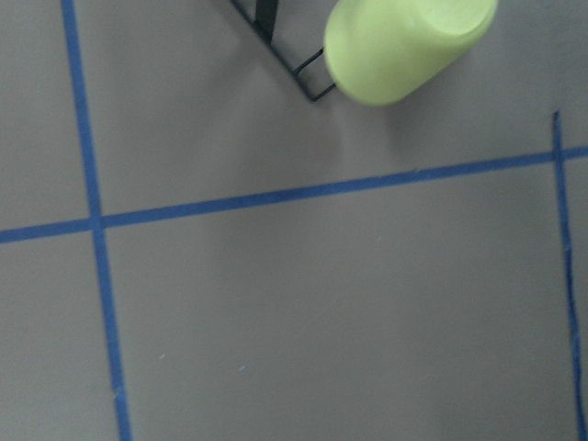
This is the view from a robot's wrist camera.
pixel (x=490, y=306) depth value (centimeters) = 40.1
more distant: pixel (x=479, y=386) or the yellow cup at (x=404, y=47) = pixel (x=479, y=386)
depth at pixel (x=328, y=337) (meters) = 0.379
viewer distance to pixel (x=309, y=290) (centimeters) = 37.6
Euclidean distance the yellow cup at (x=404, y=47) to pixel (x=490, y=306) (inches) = 10.5
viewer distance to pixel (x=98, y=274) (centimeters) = 35.0
